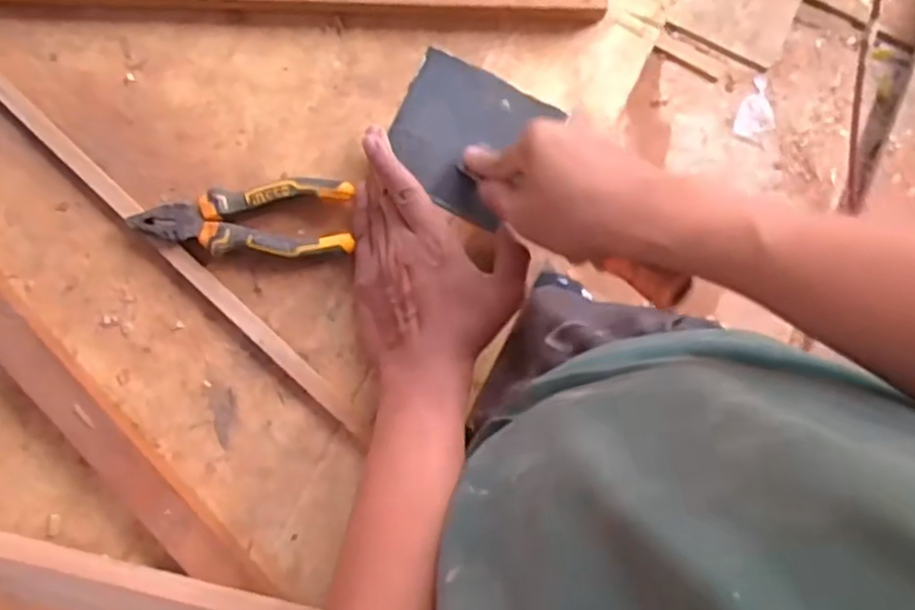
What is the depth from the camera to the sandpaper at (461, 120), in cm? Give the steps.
Opposite edges: (427, 48), (566, 119)
Real size parallel to the image plane ≈ 11.3 cm
Size in pixels = sqrt((566 - 427)^2 + (119 - 48)^2) = 156 px
Focal length ≈ 720 px
Depth = focal length * real size / size in pixels = 720 * 11.3 / 156 = 52.2 cm
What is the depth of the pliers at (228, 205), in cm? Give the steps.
Opposite edges: (125, 219), (355, 245)
Real size parallel to the image plane ≈ 16.7 cm
Size in pixels = sqrt((355 - 125)^2 + (245 - 219)^2) = 231 px
Depth = focal length * real size / size in pixels = 720 * 16.7 / 231 = 52.1 cm
